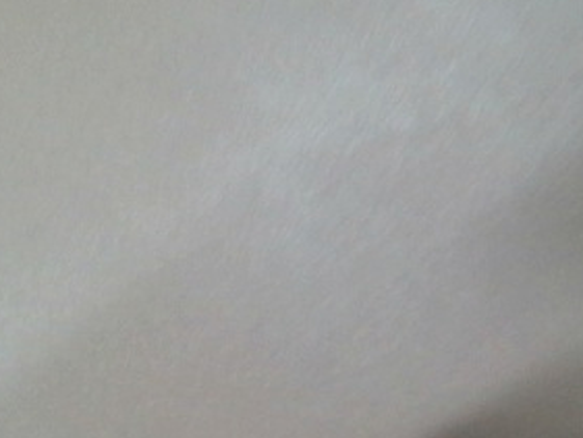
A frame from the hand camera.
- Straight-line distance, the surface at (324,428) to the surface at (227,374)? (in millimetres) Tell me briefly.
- Looks like 32 mm.
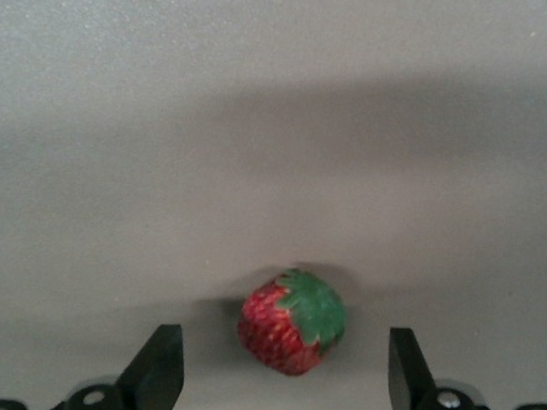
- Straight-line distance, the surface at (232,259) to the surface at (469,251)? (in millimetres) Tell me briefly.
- Looks like 85 mm.
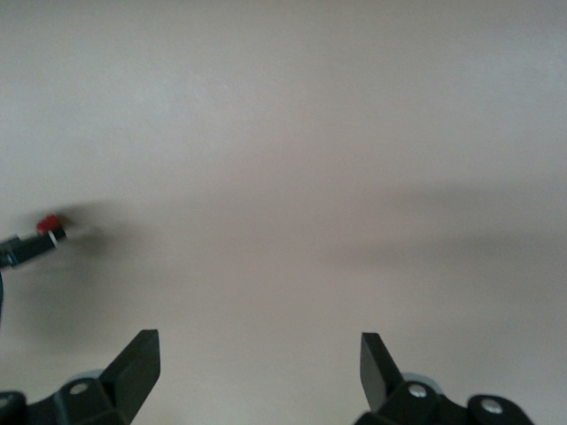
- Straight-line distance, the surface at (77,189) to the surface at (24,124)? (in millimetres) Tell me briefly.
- Looks like 128 mm.
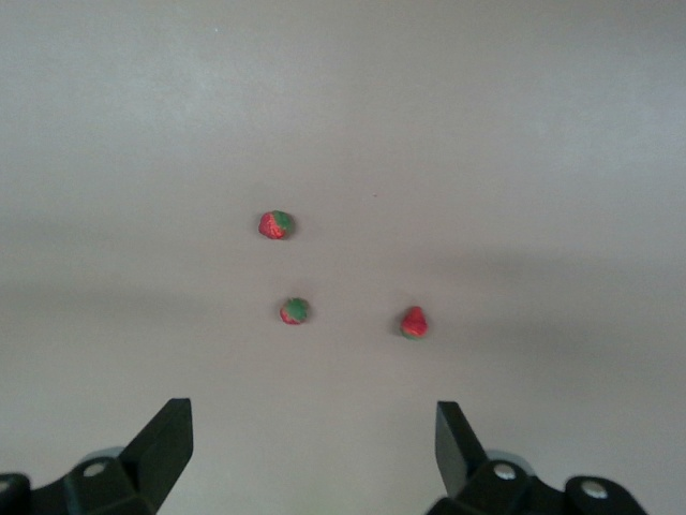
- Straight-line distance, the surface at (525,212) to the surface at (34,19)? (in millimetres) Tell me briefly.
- Looks like 577 mm.
